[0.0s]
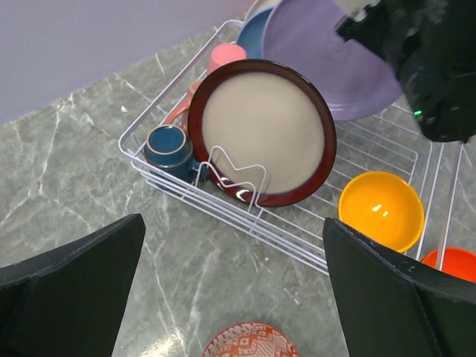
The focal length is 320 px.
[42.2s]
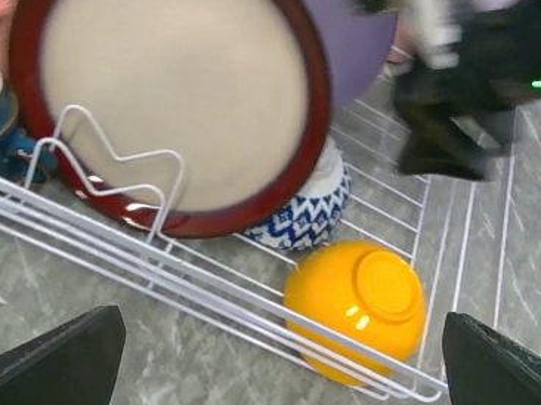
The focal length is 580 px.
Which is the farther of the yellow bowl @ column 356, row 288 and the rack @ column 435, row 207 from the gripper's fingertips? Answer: the rack
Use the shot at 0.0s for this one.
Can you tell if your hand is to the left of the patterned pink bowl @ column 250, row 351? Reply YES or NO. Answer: YES
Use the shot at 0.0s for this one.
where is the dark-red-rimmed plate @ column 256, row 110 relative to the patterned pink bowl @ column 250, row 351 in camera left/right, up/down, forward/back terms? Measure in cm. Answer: right by 0.8 cm, then up by 29.9 cm, then forward by 3.9 cm
